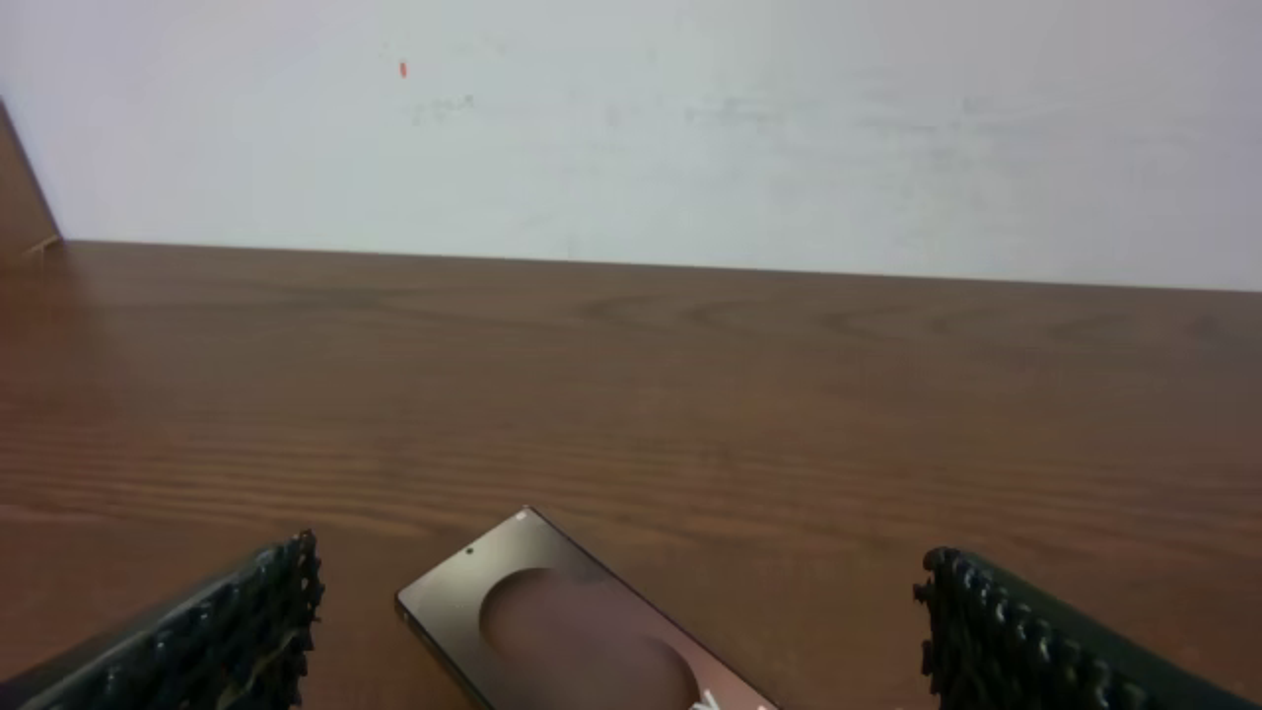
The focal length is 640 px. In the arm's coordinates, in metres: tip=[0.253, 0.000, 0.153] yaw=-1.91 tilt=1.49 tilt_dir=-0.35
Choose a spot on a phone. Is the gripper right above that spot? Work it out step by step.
Phone: pixel (545, 634)
Where the gripper would land: below the picture
Gap right in the picture ~ -0.029 m
Gap up in the picture ~ 0.104 m
Picture right, in the arm's axes = (cos(yaw), sin(yaw)) = (cos(-1.91), sin(-1.91)) = (-0.333, -0.943)
Picture up, in the arm's axes = (-sin(yaw), cos(yaw)) = (0.943, -0.333)
Move = gap right * picture right + gap up * picture up = -0.029 * (-0.333, -0.943) + 0.104 * (0.943, -0.333) = (0.108, -0.007) m
Target = tip + move = (0.253, 0.000) + (0.108, -0.007) = (0.361, -0.007) m
Distance to move = sqrt(0.108**2 + (-0.007)**2) = 0.108 m
Lined up (within 0.02 m)? 0.108 >= 0.02, so no
